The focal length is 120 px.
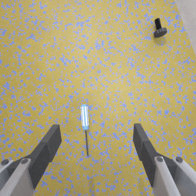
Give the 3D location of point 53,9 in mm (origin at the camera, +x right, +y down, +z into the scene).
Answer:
(-109, -218, 306)

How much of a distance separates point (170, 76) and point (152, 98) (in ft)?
0.230

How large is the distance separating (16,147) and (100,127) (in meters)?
0.202

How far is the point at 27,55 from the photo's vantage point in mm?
305

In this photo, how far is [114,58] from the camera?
0.295 meters

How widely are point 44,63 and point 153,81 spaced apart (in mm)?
267

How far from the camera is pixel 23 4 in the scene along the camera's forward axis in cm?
31.0

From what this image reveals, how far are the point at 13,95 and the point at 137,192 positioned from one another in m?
0.373

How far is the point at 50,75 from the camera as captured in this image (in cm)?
30.0

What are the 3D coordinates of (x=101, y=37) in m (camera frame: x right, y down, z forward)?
(0.010, -0.149, 0.298)

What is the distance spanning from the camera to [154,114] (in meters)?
0.285

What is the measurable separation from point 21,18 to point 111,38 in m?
0.223

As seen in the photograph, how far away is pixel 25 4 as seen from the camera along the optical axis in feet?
1.016

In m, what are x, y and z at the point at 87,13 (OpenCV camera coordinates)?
(-0.025, -0.209, 0.302)

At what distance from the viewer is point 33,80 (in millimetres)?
302

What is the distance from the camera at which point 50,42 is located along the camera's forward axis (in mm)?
303

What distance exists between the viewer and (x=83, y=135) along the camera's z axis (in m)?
0.292

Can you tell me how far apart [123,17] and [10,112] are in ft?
1.172
